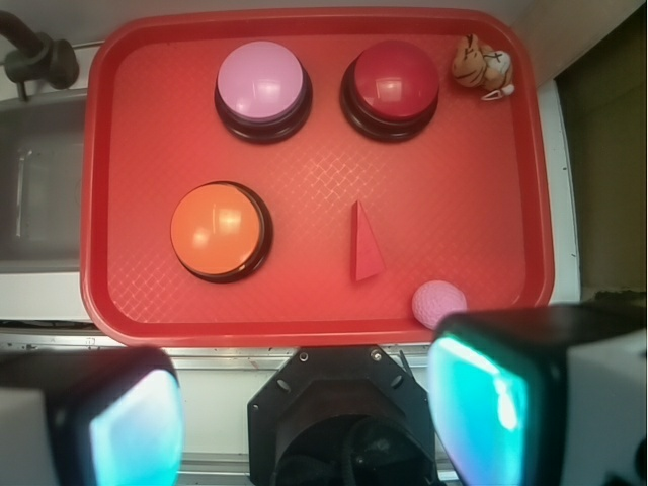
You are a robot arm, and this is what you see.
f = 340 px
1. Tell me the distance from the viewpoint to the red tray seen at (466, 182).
In camera coordinates, the red tray seen at (466, 182) has a depth of 30 cm.
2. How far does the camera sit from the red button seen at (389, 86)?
The depth at the red button seen at (389, 86) is 27 cm.
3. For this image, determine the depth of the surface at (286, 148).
Relative to the camera, the surface at (286, 148) sits at a depth of 30 cm.
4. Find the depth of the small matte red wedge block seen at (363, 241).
The small matte red wedge block seen at (363, 241) has a depth from the camera of 28 cm.
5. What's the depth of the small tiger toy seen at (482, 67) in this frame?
The small tiger toy seen at (482, 67) lies at roughly 28 cm from the camera.
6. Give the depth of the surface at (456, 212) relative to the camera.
In this image, the depth of the surface at (456, 212) is roughly 29 cm.
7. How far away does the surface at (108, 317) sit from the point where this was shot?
From the lens, the surface at (108, 317) is about 28 cm away.
